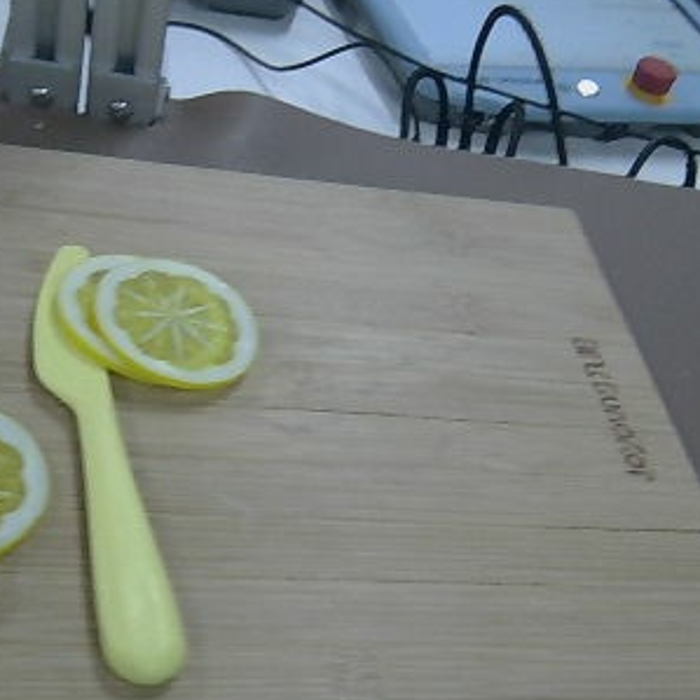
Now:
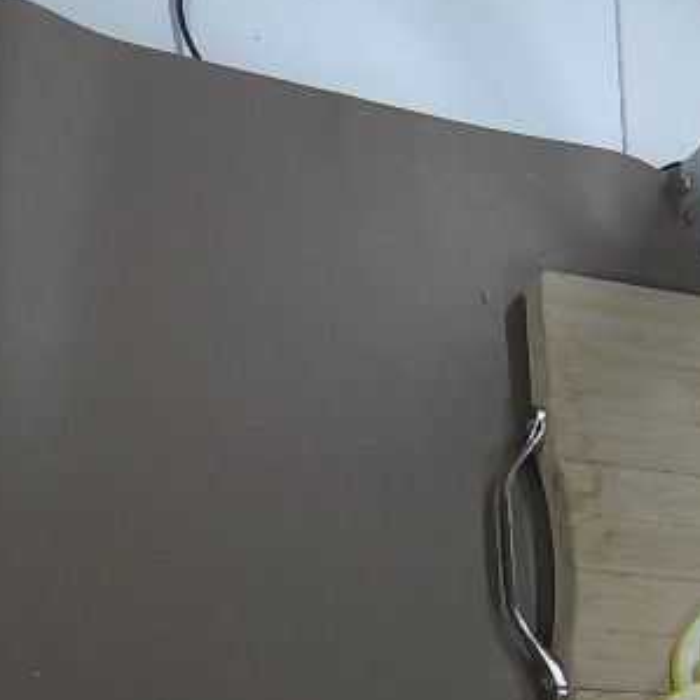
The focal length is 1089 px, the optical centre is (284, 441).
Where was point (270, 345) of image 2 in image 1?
out of view
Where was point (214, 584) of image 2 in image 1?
out of view
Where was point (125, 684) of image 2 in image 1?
out of view
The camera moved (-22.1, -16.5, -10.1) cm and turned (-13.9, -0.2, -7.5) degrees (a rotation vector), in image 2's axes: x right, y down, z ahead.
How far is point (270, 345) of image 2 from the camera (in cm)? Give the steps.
Match in image 1: out of view, so can't triangulate
Depth ≈ 43.0 cm
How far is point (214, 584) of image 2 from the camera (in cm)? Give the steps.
Match in image 1: out of view, so can't triangulate
Depth ≈ 39.1 cm
